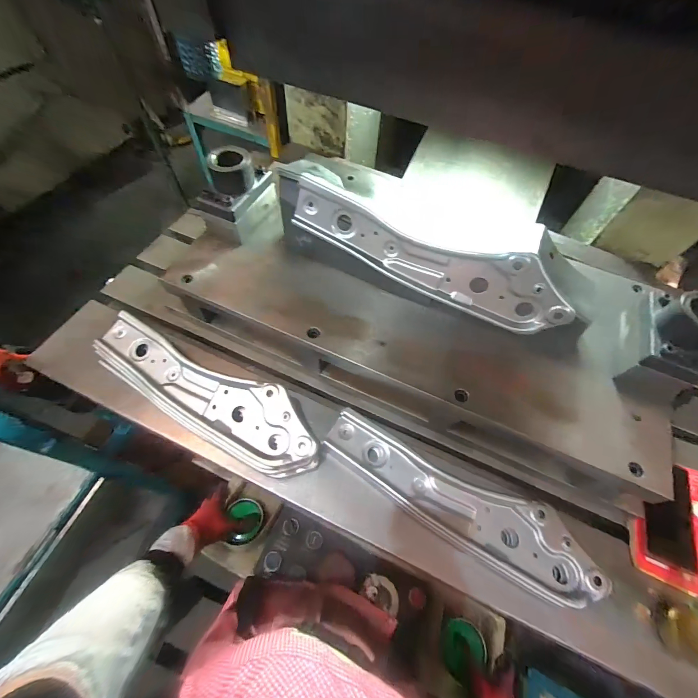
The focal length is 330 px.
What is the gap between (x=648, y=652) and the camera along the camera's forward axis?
47.3 cm

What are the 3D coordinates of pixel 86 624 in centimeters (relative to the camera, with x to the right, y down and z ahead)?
(-27.5, 28.8, 34.4)

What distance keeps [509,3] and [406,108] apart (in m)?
0.114

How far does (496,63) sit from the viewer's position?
1.073ft

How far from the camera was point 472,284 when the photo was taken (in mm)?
499

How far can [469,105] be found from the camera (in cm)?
35.3

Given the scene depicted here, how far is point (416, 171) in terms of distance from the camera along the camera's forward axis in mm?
1105

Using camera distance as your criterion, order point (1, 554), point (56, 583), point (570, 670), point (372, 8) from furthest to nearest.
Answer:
point (570, 670) → point (56, 583) → point (1, 554) → point (372, 8)

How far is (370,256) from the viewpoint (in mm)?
524

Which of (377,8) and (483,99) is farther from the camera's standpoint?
(483,99)

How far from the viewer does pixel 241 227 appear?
0.590m

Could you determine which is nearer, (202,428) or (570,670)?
(202,428)

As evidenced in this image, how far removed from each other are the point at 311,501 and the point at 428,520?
20.6 centimetres

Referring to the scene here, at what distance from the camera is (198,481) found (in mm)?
1357

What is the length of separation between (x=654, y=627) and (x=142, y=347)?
0.918 metres

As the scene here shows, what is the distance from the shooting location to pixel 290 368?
25.13 inches

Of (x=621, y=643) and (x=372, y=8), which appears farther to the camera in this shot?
(x=621, y=643)

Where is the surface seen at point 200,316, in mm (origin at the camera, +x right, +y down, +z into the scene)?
(-288, -62, 634)

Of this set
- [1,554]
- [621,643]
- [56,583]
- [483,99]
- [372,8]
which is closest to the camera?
[372,8]

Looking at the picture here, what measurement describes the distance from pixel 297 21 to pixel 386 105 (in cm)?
11.1

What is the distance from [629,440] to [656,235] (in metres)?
0.542

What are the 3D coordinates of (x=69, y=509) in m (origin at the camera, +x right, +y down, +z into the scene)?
(-0.614, 0.352, 0.721)

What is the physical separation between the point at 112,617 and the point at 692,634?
0.739 metres
